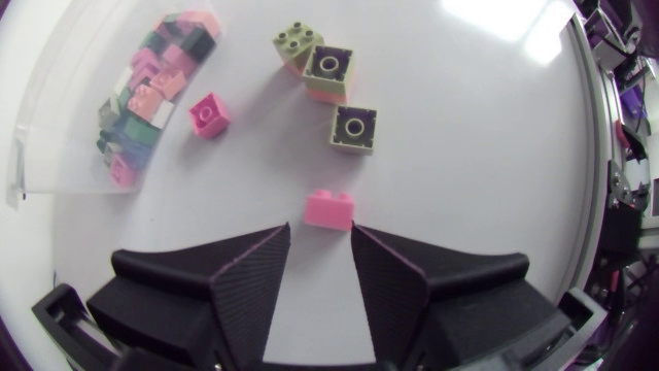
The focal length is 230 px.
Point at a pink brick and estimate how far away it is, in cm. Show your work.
Pixel: (327, 212)
Edge pixels: (305, 205), (352, 213)
Apparent span = sqrt((352 - 305)^2 + (213 - 205)^2) = 48 px
True span: about 3.1 cm
Depth = focal length * true span / apparent span = 230 * 3.1 / 48 = 14.9 cm
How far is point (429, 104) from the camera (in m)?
0.181
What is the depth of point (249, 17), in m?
0.234
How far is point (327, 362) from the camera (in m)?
0.155
